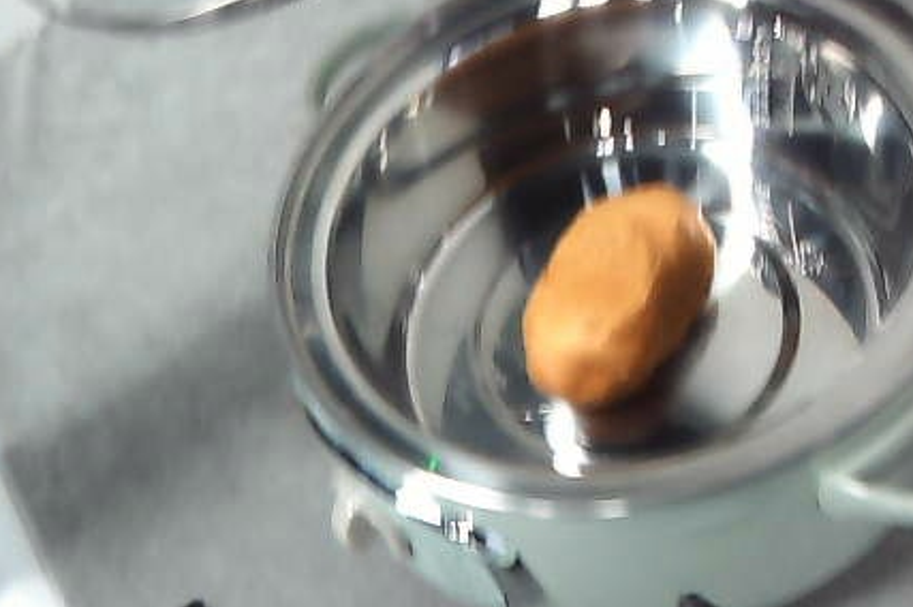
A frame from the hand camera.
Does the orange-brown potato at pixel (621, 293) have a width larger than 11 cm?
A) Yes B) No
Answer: B) No
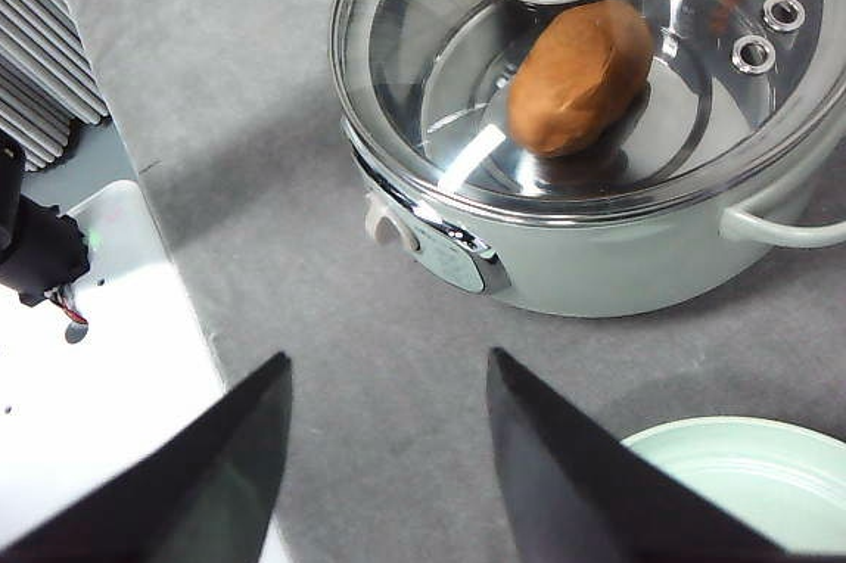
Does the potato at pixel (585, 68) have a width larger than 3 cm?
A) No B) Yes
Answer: B) Yes
